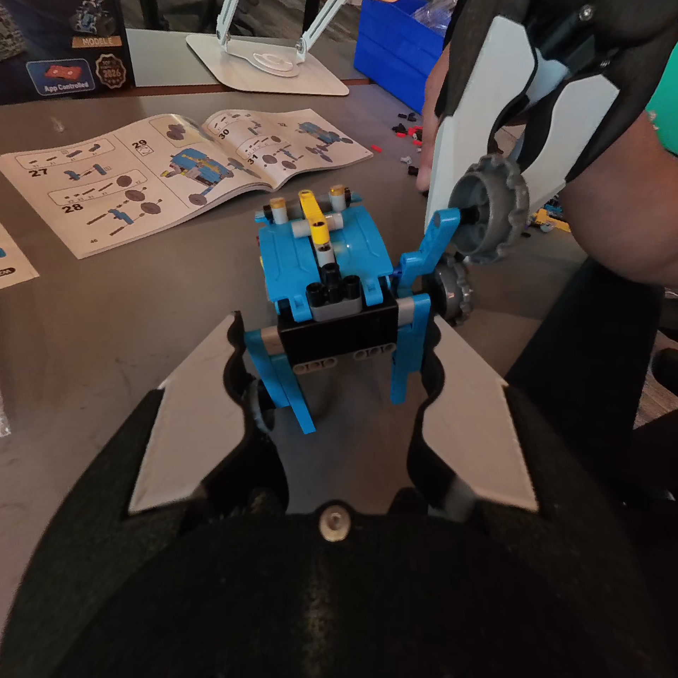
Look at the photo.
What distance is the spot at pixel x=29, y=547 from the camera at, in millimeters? Around 130 millimeters
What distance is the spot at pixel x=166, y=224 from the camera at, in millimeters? Around 241 millimeters
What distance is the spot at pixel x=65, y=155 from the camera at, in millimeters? Around 250 millimeters
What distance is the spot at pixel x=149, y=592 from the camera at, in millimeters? Around 43 millimeters
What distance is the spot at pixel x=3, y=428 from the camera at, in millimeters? Around 140 millimeters
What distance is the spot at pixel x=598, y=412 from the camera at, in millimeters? Around 238 millimeters
